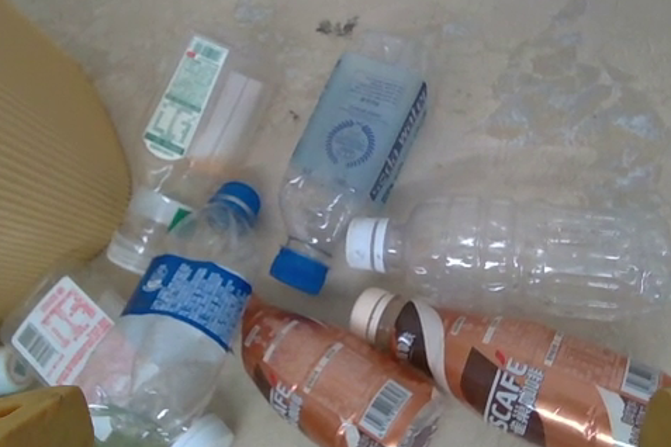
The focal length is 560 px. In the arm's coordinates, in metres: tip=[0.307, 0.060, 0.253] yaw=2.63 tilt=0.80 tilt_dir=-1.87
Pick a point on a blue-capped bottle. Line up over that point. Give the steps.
Blue-capped bottle: at (366, 120)
Going straight down, the gripper lands at: (451, 400)
Error right in the picture ≈ -0.040 m
Error up in the picture ≈ 0.153 m
Picture right, in the arm's axes = (cos(yaw), sin(yaw)) = (cos(2.63), sin(2.63)) = (-0.872, 0.490)
Picture up, in the arm's axes = (-sin(yaw), cos(yaw)) = (-0.490, -0.872)
Move = error right × picture right + error up × picture up = -0.040 × (-0.872, 0.490) + 0.153 × (-0.490, -0.872) = (-0.040, -0.153) m
Target = tip + move = (0.307, 0.060) + (-0.040, -0.153) = (0.267, -0.093) m
Length of the move = √((-0.040)² + (-0.153)²) = 0.158 m
Lined up already (within 0.02 m)? 0.158 ≥ 0.02, so no
